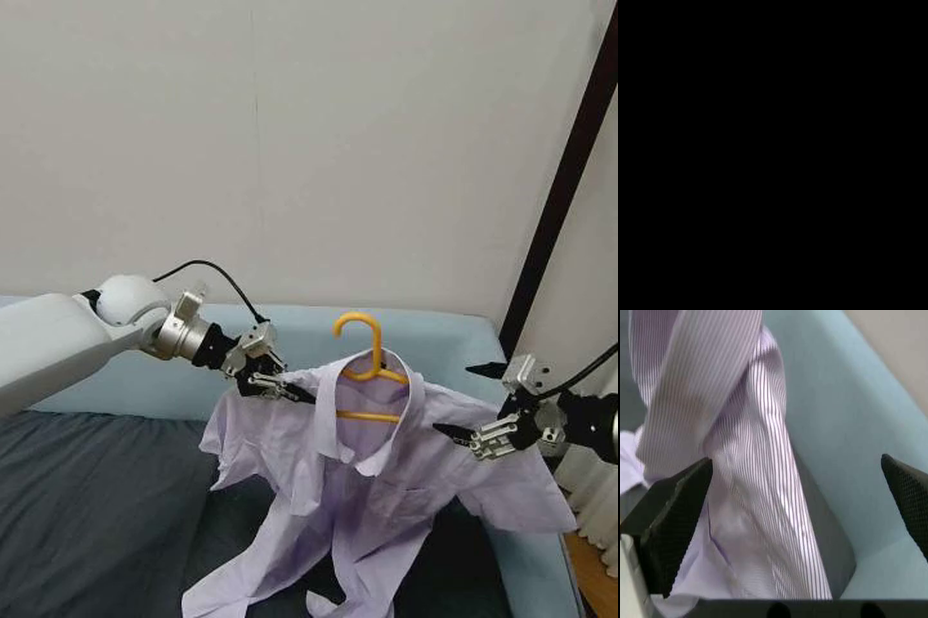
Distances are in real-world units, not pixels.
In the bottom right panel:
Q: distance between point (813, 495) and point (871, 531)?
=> Taking depth into account, point (813, 495) and point (871, 531) are 9.1 in apart.
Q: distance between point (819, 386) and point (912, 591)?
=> Taking depth into account, point (819, 386) and point (912, 591) are 20.6 in apart.
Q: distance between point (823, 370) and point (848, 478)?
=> Taking depth into account, point (823, 370) and point (848, 478) are 11.4 in apart.
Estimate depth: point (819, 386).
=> In camera coordinates, point (819, 386) has a depth of 28.6 in.
